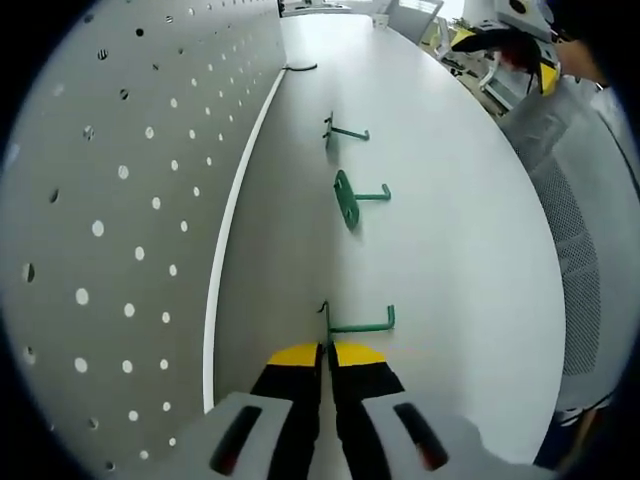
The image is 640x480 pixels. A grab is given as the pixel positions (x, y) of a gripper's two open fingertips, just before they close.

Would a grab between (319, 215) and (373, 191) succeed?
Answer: Yes

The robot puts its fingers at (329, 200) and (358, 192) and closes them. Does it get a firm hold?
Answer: Yes

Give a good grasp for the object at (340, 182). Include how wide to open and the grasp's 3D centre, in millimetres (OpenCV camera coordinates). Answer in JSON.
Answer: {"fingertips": [[325, 205], [364, 193]], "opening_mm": 32, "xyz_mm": [17, -34, 155]}

